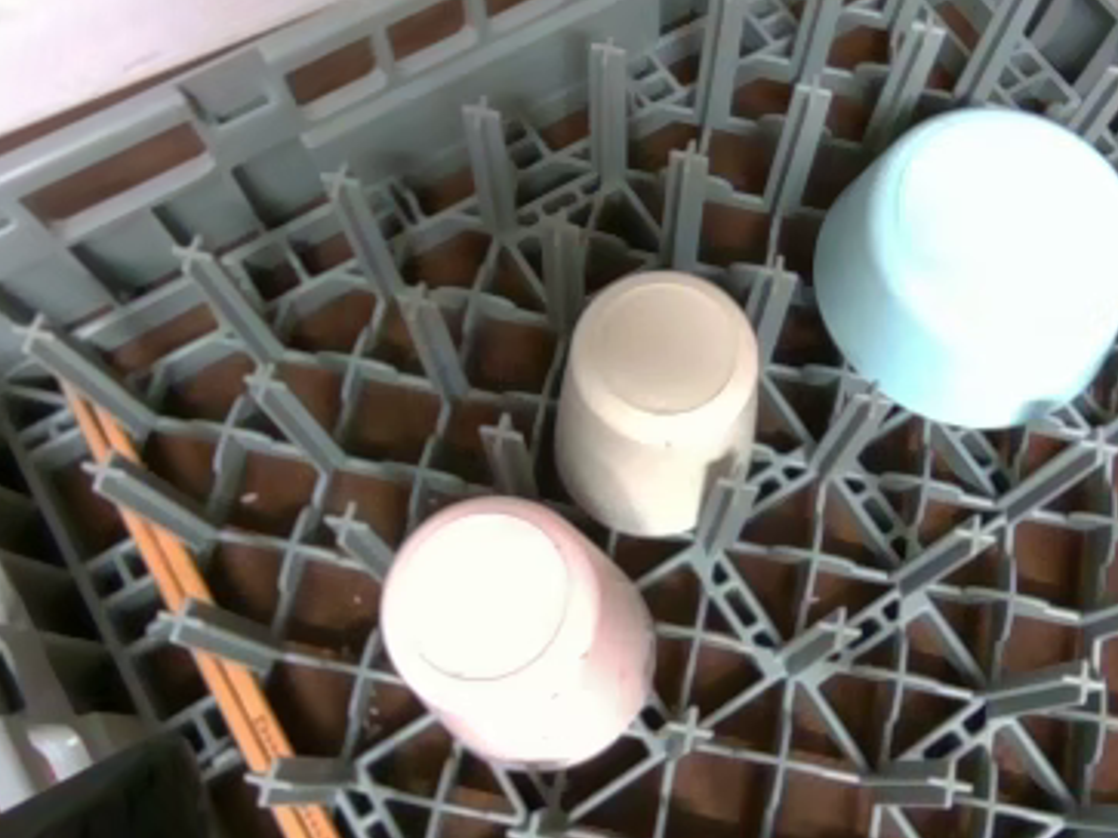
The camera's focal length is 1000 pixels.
Measured in real life, the longer item of the pink cup located at 515,614 and the light-blue bowl located at 980,235 is the light-blue bowl.
To reach the white cup located at 660,389, the grey rack located at 297,254 would have to move horizontally in the image, toward the right.
The vertical direction in the picture that takes the pink cup located at 515,614 to the light-blue bowl located at 980,235 is up.
The way the grey rack located at 297,254 must go, vertically in the frame, to land at the white cup located at 660,389 is down.
The photo shows the grey rack located at 297,254, relative to the light-blue bowl located at 980,235, on the left.
direction to move the pink cup located at 515,614 to reach the light-blue bowl located at 980,235, left or right: right
toward the pink cup located at 515,614, the camera-relative depth direction for the grey rack located at 297,254: closer
